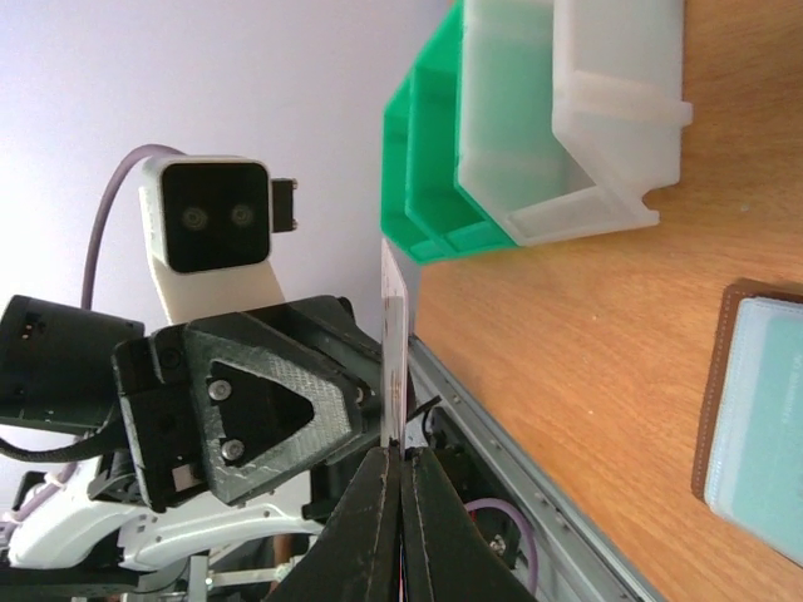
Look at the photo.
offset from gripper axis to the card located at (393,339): 2 millimetres to the left and 25 millimetres up.
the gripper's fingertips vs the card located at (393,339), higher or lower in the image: Lower.
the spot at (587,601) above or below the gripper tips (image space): Below.
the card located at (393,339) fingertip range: 27 millimetres.
